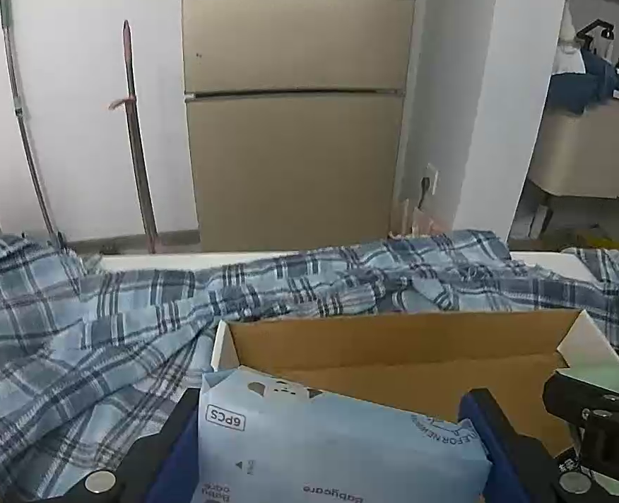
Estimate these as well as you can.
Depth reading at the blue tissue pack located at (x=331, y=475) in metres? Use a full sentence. Measured from the camera, the blue tissue pack located at (x=331, y=475) is 0.09 m away.
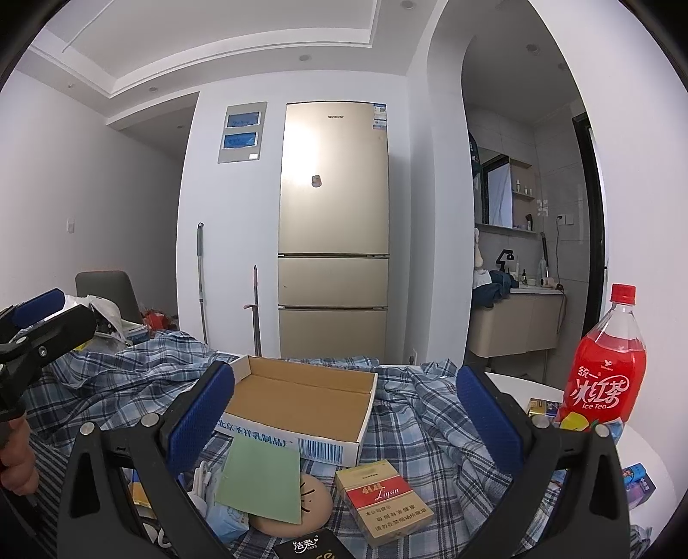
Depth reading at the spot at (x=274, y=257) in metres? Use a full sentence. Measured from the camera, the spot at (x=274, y=257) is 1.71 m away.
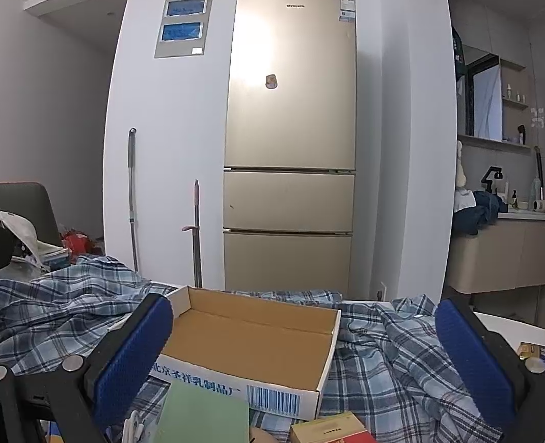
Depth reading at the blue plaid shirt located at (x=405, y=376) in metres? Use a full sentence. Measured from the camera, the blue plaid shirt located at (x=405, y=376) is 0.29 m away.
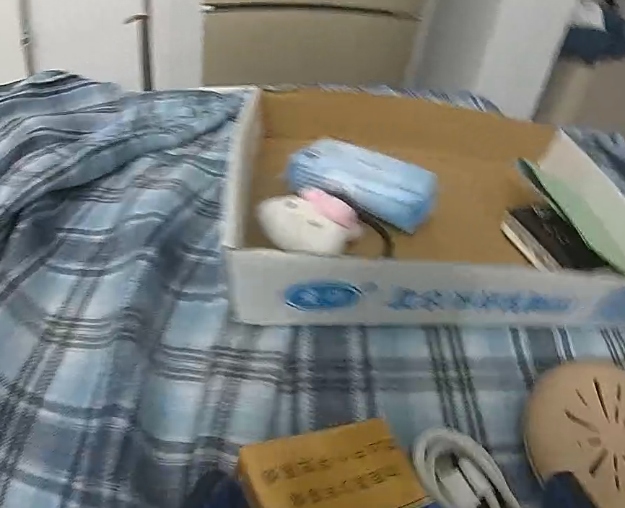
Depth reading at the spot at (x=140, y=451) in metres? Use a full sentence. Measured from the camera, the spot at (x=140, y=451) is 0.13 m away.
